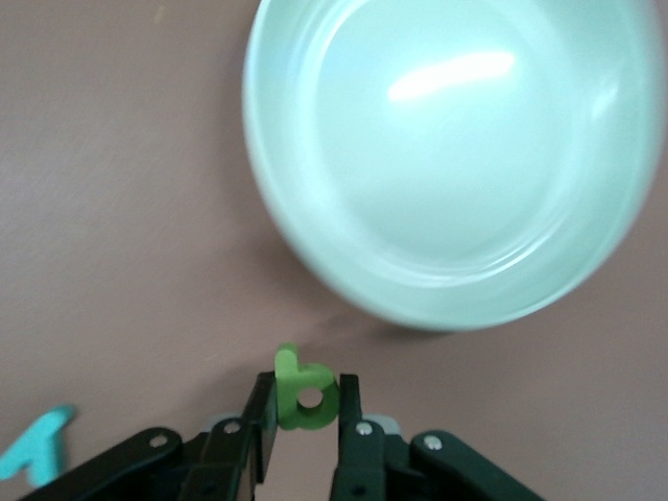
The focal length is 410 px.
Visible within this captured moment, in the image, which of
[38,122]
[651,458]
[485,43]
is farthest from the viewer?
[651,458]

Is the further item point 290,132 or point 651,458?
point 651,458

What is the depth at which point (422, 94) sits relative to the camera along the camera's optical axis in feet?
0.639

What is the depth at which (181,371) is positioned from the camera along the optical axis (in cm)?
18.9

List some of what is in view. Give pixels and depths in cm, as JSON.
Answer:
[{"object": "dark green letter", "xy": [305, 397], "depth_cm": 17.0}]

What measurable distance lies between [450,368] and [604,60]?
0.178 metres

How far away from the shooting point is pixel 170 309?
0.186m

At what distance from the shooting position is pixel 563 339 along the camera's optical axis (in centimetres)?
23.0

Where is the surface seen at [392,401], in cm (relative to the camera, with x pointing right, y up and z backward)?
(3.0, -7.8, -21.1)

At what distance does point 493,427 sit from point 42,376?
8.97 inches

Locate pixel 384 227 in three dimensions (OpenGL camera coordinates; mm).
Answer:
(23, 12, -195)

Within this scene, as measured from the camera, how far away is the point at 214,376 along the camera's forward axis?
192 millimetres

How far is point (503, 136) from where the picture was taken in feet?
0.675

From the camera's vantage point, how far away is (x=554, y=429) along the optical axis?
234 mm

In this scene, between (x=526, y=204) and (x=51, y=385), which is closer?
(x=51, y=385)

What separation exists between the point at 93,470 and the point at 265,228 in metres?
0.116

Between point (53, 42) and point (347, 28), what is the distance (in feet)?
0.409

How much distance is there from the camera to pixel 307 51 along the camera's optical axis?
0.578ft
